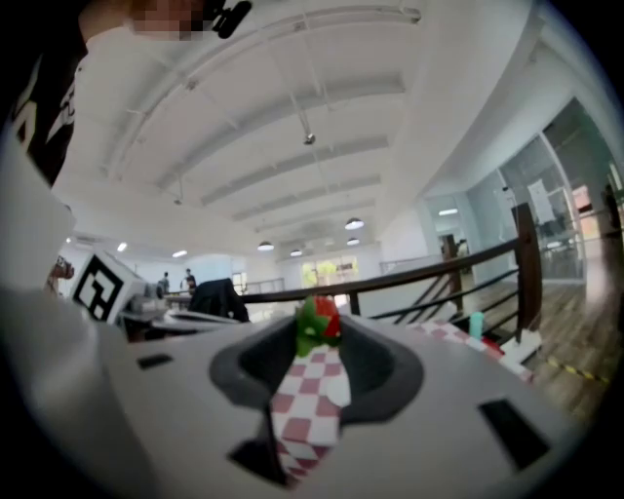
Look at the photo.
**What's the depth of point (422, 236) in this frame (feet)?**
9.7

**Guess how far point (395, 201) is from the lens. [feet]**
11.9

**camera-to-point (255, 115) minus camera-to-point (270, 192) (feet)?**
-8.0

